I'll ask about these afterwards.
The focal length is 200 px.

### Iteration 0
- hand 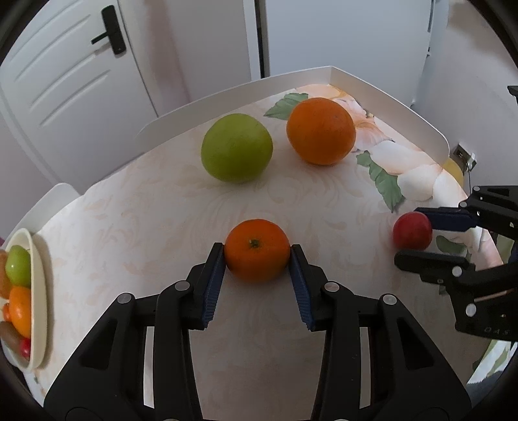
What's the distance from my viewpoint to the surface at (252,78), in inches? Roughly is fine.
The distance from the camera to the surface at (252,78) is 11 inches.

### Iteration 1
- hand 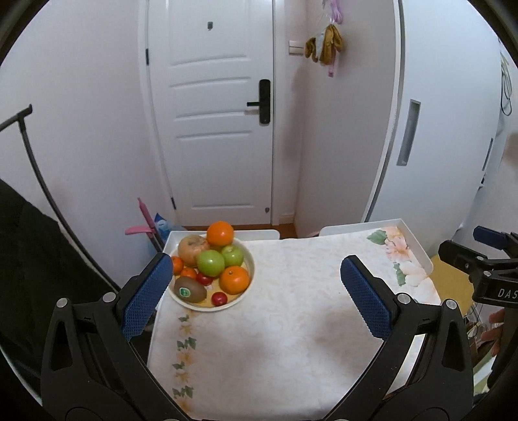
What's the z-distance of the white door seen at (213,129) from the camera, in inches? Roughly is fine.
From the look of it, the white door seen at (213,129) is 45 inches from the camera.
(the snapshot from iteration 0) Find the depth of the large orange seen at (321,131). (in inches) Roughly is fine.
The distance between the camera and the large orange seen at (321,131) comes out to 5 inches.
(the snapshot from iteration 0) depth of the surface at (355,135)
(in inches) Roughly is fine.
Along the camera's viewing axis, the surface at (355,135) is 6 inches out.
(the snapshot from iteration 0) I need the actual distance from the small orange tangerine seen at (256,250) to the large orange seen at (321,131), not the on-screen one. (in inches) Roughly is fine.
As the crow flies, the small orange tangerine seen at (256,250) to the large orange seen at (321,131) is 4 inches.
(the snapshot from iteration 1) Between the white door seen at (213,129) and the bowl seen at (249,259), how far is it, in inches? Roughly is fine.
The 3D distance between the bowl seen at (249,259) and the white door seen at (213,129) comes to 37 inches.
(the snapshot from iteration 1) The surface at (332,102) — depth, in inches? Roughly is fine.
The image puts the surface at (332,102) at a depth of 28 inches.
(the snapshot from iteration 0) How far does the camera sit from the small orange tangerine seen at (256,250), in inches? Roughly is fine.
Along the camera's viewing axis, the small orange tangerine seen at (256,250) is 4 inches out.
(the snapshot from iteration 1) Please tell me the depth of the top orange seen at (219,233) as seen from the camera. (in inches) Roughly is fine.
The top orange seen at (219,233) sits 16 inches from the camera.
